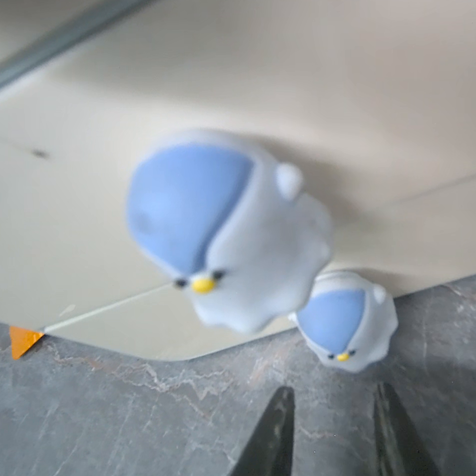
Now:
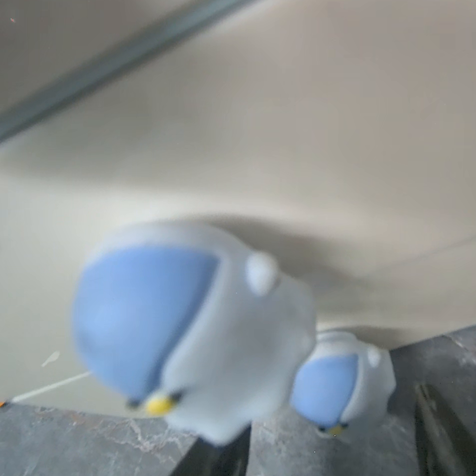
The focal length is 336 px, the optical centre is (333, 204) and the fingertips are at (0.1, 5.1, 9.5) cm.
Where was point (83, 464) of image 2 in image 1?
[102, 404]
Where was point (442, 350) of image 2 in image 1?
[442, 298]
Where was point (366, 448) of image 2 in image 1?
[368, 386]
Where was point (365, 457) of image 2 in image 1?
[368, 393]
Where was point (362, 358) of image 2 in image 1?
[369, 294]
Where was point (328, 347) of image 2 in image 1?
[338, 282]
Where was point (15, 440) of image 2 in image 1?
[37, 385]
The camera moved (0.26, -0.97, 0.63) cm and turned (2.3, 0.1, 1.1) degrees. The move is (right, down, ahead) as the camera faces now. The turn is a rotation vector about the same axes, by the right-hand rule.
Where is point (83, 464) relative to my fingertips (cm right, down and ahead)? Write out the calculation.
Same point in image 1: (102, 404)
Lens distortion: small
With the camera's turn undone = (102, 404) rotated by (-2.3, -0.1, -1.1) degrees = (99, 428)
Parallax in y = 428 - 464 = -36 px
Pixels from centre = 428 - 204 = 224 px
Depth = (focal length * move down - pixels from centre * move ahead) / parallax = (336 * (-0.97) - 224 * 0.63) / (-36) = (-325.92 - 141.12) / (-36) = -467.04 / (-36) = 13.0 cm
Right of the camera: about -9.7 cm
Down from the camera: about 9.4 cm
Offset = (right, down, depth) - fingertips = (-9.7, 9.4, 13.0) - (0.1, 5.1, 9.5) = (-9.8, 4.3, 3.5) cm
Between the fingers? no
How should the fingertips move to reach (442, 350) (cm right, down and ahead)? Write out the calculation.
Same point in image 1: (442, 298)
Lens distortion: small
With the camera's turn undone = (442, 298) rotated by (-2.3, -0.1, -1.1) degrees = (445, 311)
Parallax in y = 311 - 350 = -39 px
Pixels from centre = 311 - 204 = 107 px
Depth = (focal length * move down - pixels from centre * move ahead) / parallax = (336 * (-0.97) - 107 * 0.63) / (-39) = (-325.92 - 67.41) / (-39) = -393.33 / (-39) = 10.1 cm
Right of the camera: about 3.3 cm
Down from the camera: about 4.1 cm
Offset = (right, down, depth) - fingertips = (3.3, 4.1, 10.1) - (0.1, 5.1, 9.5) = (3.2, -1.0, 0.6) cm
Between the fingers? maybe
